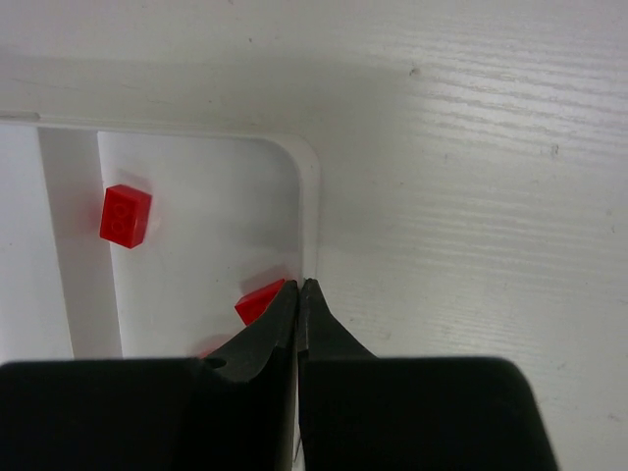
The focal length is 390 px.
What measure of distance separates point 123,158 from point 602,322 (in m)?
0.217

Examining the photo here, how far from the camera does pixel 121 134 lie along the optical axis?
16.4 centimetres

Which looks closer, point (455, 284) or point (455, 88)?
point (455, 88)

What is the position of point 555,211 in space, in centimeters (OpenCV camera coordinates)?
(9.5, -1.1, 15.2)

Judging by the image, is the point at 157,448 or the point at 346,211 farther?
the point at 346,211

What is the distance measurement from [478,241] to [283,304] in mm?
92

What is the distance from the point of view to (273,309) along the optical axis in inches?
4.34

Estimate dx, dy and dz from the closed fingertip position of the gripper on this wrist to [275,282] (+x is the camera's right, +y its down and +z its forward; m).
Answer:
(-0.013, 0.000, 0.025)

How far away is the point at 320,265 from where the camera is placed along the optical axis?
171mm

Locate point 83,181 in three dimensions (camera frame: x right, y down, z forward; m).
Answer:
(-0.103, -0.025, 0.170)

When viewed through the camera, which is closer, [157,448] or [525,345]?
[157,448]

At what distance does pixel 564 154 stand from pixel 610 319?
0.244ft

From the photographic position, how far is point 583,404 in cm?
17.6

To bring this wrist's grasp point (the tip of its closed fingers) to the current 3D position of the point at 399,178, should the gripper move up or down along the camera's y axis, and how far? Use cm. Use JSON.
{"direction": "up", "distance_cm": 4.4}

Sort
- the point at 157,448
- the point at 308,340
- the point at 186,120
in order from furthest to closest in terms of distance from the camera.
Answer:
the point at 186,120 → the point at 308,340 → the point at 157,448

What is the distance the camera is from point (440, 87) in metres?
0.145

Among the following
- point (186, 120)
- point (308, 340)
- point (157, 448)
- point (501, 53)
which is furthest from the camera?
point (186, 120)

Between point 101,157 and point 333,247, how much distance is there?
10.9 centimetres

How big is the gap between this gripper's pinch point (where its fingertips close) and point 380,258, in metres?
0.040

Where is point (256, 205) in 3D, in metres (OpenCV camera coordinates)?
(-0.025, -0.014, 0.163)

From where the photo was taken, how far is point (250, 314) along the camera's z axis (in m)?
0.170

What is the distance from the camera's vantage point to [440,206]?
15.8 cm

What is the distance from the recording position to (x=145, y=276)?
183 millimetres

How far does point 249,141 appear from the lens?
156 millimetres

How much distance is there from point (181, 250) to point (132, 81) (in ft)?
0.244

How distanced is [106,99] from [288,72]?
81mm

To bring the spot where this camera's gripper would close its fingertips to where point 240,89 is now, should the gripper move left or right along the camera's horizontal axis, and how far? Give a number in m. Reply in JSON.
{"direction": "left", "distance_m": 0.025}
